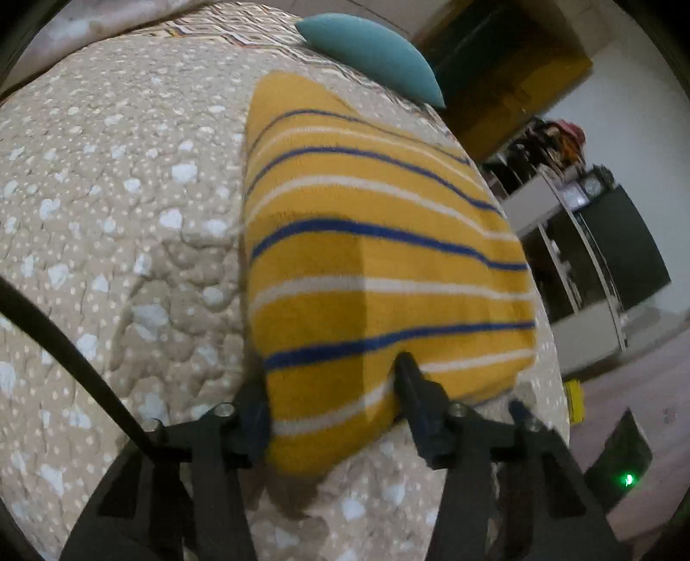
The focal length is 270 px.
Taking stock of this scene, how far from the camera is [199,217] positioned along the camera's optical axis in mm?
129

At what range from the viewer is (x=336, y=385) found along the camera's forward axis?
0.085m

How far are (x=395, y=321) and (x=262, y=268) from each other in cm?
5.2

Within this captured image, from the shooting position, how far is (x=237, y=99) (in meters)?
0.197

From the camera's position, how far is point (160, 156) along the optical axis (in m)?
0.130

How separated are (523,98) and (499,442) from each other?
9.671 ft

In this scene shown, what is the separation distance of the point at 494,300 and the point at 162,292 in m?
0.181

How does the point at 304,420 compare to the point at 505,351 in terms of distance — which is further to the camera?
the point at 505,351

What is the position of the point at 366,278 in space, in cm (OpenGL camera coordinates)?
(0.9, 0.4, -9.3)

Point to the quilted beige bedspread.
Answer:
[108,224]

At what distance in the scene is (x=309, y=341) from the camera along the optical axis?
0.271 feet

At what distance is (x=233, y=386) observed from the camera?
0.104m

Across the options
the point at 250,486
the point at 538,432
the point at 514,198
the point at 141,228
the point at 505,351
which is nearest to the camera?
the point at 538,432

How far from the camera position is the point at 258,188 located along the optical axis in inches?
4.12

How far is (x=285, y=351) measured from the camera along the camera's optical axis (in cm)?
8.1

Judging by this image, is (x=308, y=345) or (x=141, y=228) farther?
(x=141, y=228)

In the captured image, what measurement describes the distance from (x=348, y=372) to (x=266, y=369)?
0.028 metres

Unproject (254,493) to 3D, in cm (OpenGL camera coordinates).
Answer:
(-3.7, -8.7, -8.5)
